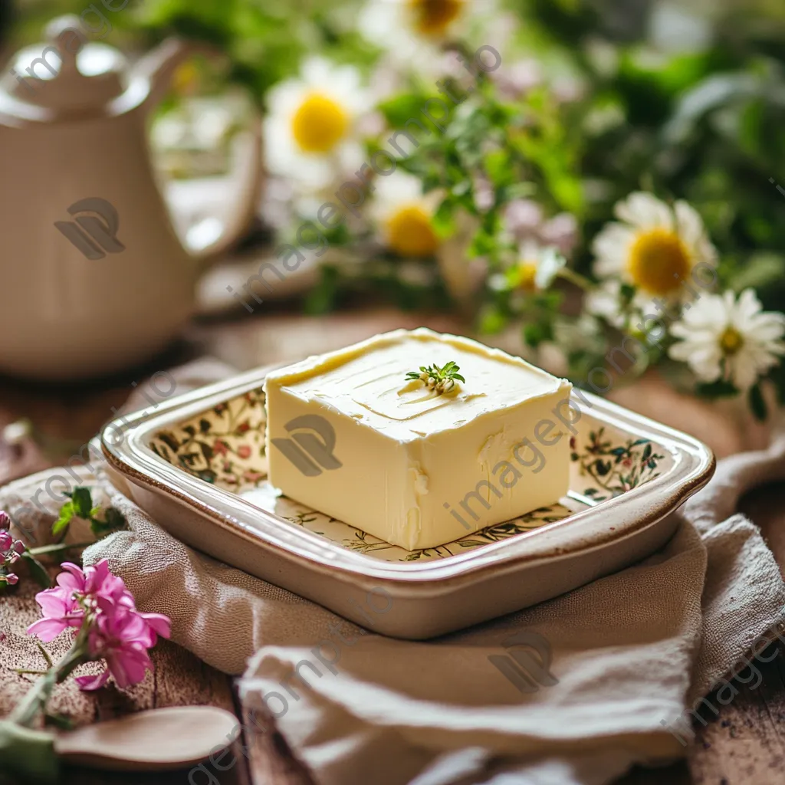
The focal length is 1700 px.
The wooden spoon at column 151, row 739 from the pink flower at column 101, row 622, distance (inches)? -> 1.3 in
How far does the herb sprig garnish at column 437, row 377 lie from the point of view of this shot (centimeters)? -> 48.6 cm
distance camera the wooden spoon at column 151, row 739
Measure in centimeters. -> 42.2 cm
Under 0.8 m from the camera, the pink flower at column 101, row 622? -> yes
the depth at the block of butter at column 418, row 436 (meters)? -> 0.460 m
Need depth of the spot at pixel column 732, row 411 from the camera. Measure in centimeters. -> 60.9 cm
